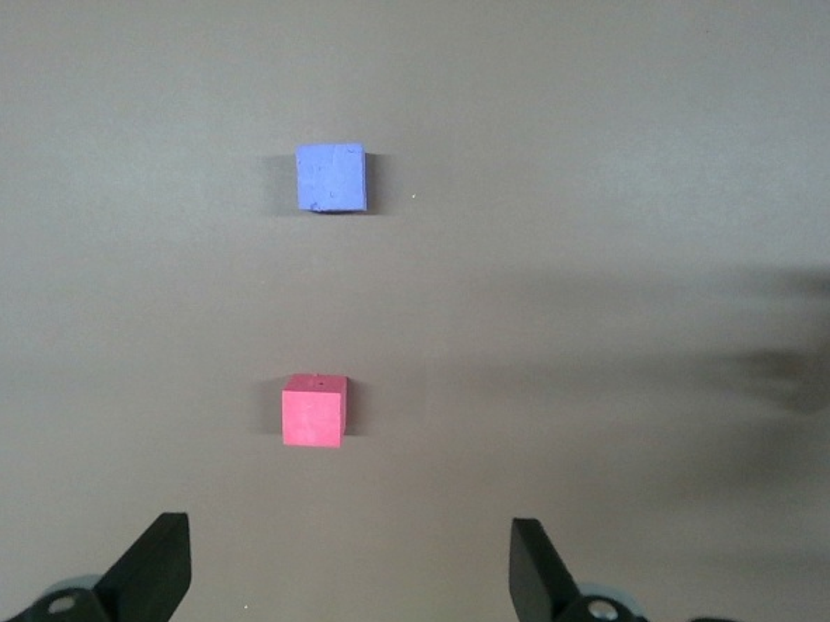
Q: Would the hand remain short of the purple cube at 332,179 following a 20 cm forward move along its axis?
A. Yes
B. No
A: A.
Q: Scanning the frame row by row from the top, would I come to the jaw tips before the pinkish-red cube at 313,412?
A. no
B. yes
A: A.
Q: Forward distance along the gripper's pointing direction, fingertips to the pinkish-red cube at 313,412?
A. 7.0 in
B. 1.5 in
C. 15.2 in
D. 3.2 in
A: C.
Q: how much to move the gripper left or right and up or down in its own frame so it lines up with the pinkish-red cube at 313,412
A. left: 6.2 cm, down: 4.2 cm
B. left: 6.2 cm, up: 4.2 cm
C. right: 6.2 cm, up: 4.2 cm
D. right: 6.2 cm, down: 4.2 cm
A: A.
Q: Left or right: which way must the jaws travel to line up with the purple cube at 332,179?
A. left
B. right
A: A.
